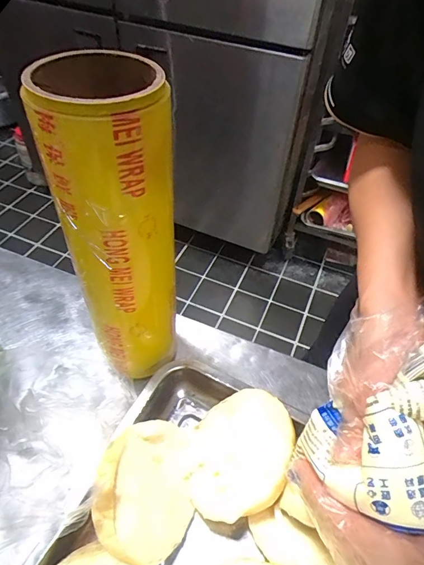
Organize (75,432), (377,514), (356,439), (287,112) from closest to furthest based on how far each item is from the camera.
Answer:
(377,514) < (356,439) < (75,432) < (287,112)

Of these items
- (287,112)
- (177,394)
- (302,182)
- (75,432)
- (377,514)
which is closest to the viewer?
(377,514)

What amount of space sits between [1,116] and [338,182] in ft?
5.697

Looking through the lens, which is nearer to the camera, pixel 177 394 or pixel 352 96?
pixel 352 96

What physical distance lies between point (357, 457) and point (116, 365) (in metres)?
0.253

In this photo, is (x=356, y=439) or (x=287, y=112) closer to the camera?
(x=356, y=439)

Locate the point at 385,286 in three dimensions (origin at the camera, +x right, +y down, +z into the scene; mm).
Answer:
(141, 3, 308)

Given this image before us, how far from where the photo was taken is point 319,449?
0.296 metres

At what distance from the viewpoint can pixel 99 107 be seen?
207 mm

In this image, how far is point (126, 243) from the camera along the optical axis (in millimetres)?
281

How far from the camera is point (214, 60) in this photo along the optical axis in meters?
1.225

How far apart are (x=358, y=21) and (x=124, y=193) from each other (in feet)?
0.745

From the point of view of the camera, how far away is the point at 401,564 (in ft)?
0.740

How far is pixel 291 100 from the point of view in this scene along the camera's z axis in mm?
1060

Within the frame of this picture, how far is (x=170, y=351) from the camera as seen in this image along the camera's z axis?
443 mm

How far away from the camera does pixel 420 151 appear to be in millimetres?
248

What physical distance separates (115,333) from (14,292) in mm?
231

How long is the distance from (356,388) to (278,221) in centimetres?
127.5

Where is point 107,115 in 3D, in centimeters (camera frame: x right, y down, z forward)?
(-5.8, -9.3, 21.0)

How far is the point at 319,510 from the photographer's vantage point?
0.909 ft

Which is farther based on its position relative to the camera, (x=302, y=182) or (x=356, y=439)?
(x=302, y=182)

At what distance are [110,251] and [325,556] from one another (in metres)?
0.308

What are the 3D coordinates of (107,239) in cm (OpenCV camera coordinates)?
(-7.6, -3.1, 27.5)
